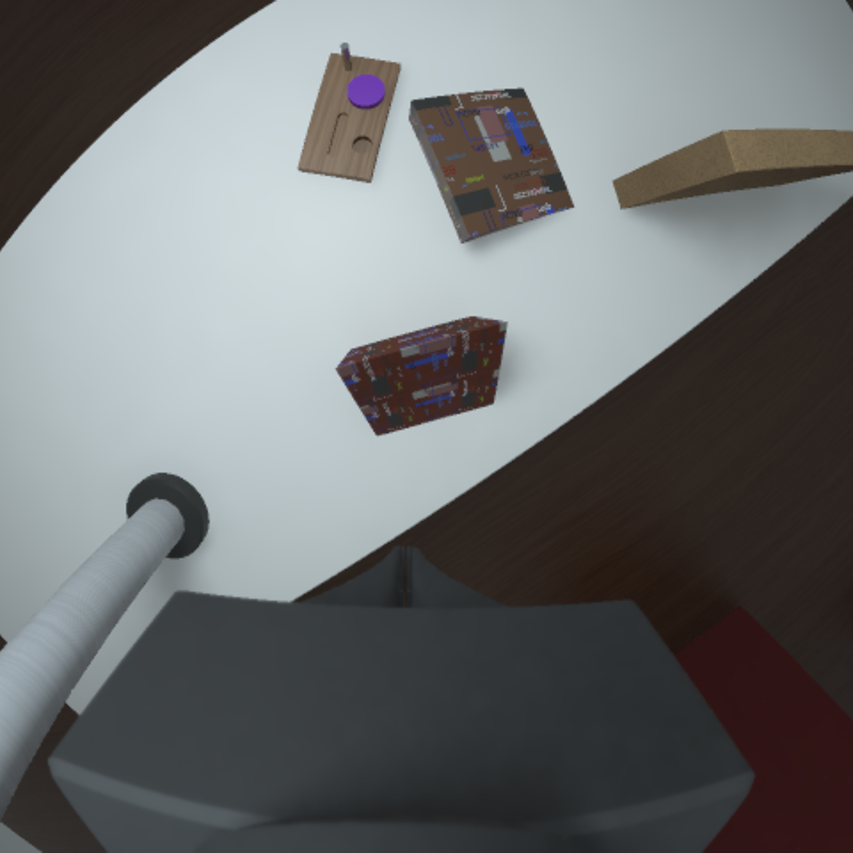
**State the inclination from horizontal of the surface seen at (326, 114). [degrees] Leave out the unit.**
1

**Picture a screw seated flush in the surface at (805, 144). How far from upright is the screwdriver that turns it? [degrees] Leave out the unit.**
0

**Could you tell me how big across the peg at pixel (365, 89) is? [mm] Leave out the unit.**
32

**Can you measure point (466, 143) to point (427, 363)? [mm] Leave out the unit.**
196

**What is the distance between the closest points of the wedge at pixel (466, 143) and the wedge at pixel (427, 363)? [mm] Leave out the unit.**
65

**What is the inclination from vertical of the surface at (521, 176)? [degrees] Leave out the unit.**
69

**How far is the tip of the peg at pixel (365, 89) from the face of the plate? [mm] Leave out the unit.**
9

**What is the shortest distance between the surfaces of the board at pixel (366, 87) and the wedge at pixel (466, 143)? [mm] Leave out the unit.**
19

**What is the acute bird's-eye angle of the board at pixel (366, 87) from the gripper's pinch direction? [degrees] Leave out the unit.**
79

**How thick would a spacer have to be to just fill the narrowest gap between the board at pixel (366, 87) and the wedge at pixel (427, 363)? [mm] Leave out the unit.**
138

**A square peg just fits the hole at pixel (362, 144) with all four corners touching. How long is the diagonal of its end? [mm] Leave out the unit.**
17

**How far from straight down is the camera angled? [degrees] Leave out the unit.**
15

